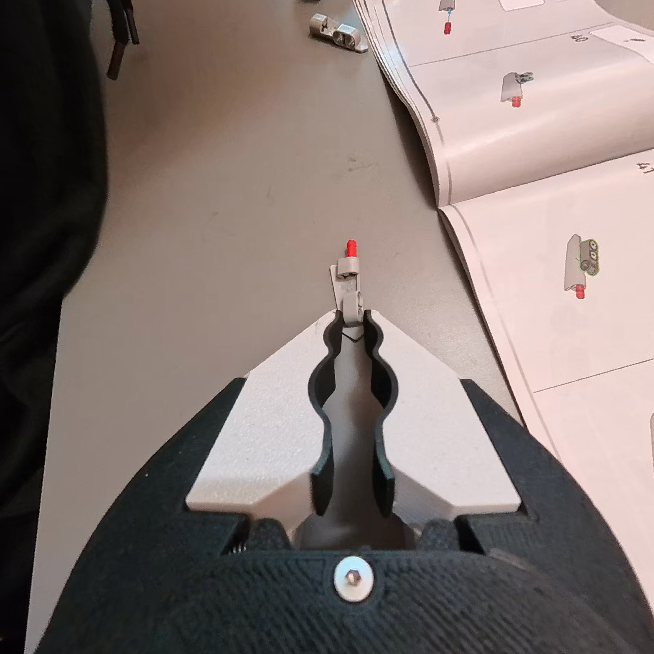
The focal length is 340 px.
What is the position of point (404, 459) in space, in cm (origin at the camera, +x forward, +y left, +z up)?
(6.9, -1.7, -2.9)

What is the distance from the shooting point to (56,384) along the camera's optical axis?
0.166 meters

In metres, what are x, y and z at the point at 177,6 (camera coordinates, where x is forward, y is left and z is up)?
(0.244, 0.095, 0.209)

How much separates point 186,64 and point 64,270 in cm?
14.7

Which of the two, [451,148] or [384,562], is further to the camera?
[451,148]

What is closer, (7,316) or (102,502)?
(102,502)

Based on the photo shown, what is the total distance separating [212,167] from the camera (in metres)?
0.197

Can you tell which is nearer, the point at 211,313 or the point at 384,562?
the point at 384,562

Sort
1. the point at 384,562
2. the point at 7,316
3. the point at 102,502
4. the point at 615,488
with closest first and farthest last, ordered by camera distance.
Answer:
the point at 384,562, the point at 615,488, the point at 102,502, the point at 7,316

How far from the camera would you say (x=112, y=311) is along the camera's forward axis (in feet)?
0.574

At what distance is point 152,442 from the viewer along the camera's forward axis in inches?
5.91

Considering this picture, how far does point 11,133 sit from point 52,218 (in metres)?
0.035

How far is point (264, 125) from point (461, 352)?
0.167m

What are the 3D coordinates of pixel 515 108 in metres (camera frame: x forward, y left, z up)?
(0.156, -0.089, 0.101)

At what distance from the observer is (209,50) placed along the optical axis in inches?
8.93

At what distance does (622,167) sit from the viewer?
15.6 cm

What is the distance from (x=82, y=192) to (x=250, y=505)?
0.199m

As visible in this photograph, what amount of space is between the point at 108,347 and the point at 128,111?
0.147 metres

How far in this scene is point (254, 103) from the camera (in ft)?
0.682

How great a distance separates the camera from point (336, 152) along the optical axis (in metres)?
0.188

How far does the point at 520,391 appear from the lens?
0.133 meters

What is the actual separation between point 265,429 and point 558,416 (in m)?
0.121

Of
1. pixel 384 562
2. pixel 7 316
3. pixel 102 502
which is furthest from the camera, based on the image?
pixel 7 316
